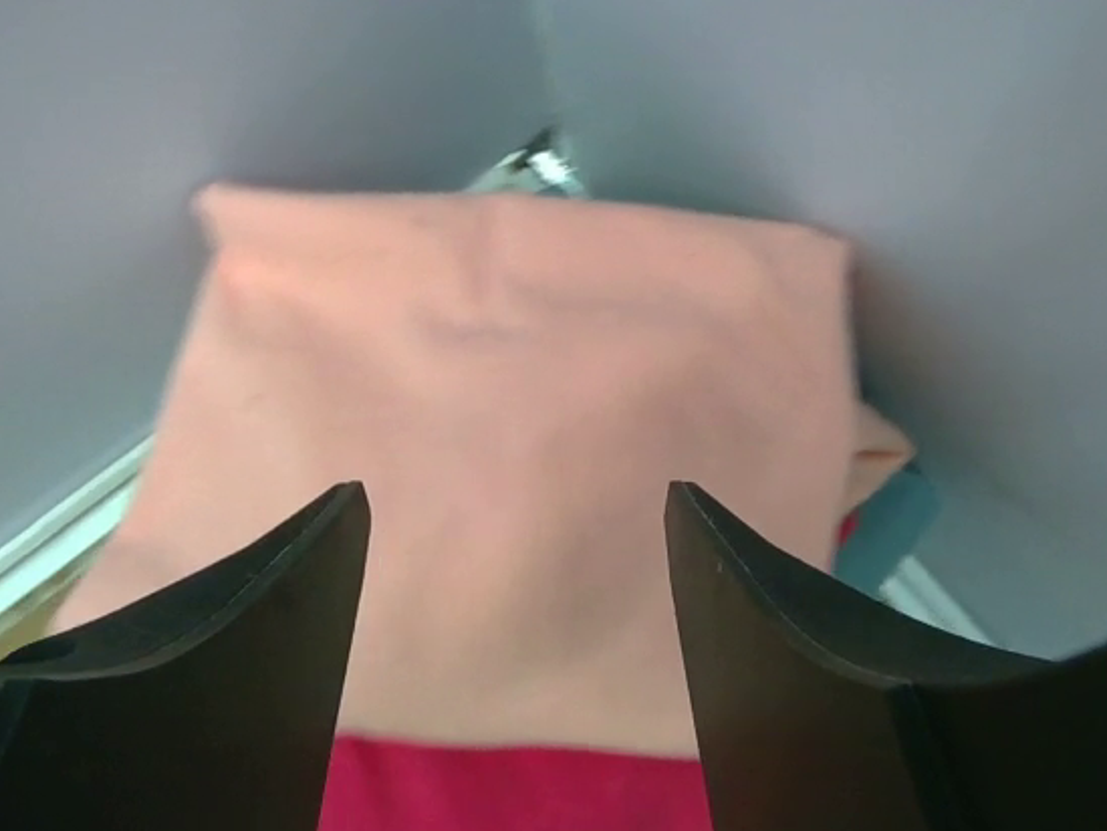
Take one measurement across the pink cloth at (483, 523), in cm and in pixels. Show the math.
Real size ≈ 18.5 cm
Endpoints: (459, 743), (520, 196)
Size in the image = √((520 - 459)² + (743 - 196)²) = 550 px
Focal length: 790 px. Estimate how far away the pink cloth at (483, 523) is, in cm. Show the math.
Depth = focal length × real size / size in the image = 790 × 18.5 / 550 = 26.6 cm
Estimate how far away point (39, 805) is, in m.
0.06
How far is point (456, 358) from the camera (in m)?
0.28
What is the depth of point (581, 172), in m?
0.38
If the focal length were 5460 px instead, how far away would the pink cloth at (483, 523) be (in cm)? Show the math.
Depth = focal length × real size / size in the image = 5460 × 18.5 / 550 = 183.7 cm
